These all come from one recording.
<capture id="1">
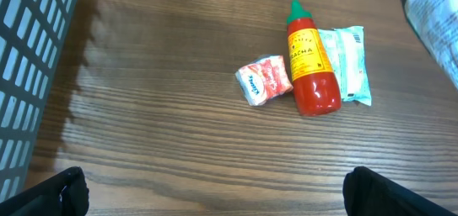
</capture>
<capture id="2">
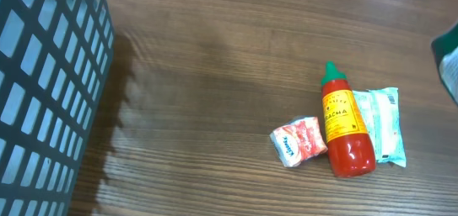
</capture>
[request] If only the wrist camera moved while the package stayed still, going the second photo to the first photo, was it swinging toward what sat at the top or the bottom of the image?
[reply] the bottom
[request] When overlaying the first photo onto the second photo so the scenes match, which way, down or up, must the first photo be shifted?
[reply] down
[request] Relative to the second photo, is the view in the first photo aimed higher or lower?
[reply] lower
